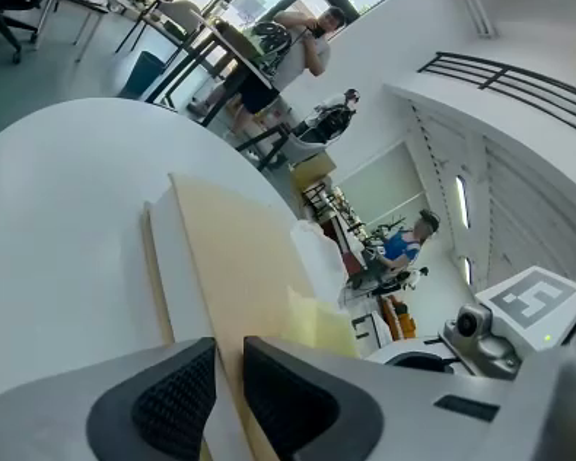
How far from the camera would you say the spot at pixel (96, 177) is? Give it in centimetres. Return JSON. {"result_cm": 12.1}
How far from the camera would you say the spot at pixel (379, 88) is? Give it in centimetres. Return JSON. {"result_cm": 370.6}
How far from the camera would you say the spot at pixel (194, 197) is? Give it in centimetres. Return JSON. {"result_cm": 13.8}
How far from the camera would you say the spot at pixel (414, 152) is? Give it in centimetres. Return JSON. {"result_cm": 453.8}
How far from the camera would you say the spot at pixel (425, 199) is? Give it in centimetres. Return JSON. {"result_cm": 527.1}
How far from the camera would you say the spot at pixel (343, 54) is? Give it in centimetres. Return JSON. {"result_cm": 329.4}
